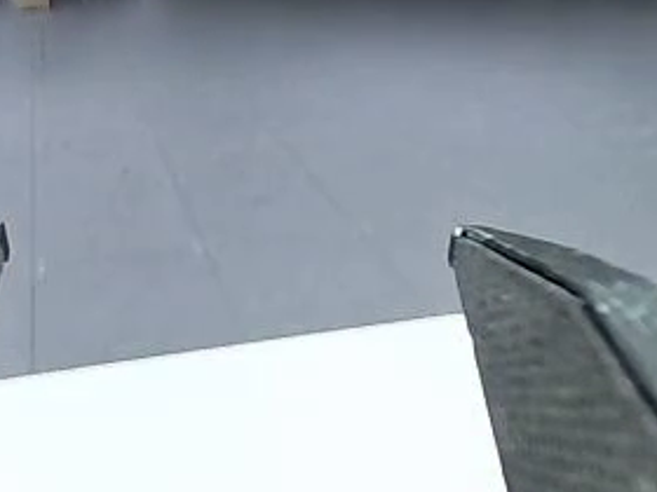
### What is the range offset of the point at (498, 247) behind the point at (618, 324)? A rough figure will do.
24 millimeters.

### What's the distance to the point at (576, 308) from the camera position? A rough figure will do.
73 millimeters.

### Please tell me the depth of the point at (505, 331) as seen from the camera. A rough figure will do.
89 millimeters.

